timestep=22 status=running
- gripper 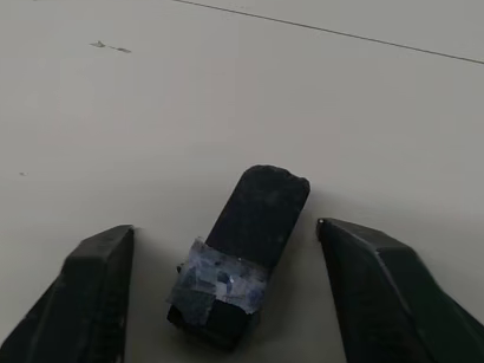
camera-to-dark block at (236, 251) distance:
9.0 cm.
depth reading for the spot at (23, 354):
6.2 cm.
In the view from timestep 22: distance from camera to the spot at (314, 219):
10.8 cm.
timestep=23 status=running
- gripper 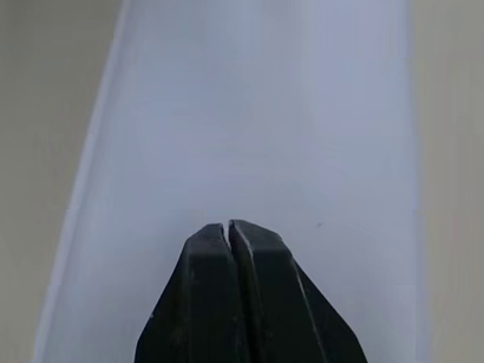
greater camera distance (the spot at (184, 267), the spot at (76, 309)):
The spot at (76, 309).
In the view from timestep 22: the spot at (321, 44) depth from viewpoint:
13.7 cm.
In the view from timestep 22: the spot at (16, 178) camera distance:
10.3 cm.
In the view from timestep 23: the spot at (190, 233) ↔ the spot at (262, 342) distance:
4.5 cm.
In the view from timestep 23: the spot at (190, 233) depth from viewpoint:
10.3 cm.
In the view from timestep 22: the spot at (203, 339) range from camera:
8.4 cm.
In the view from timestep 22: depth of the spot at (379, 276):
7.5 cm.
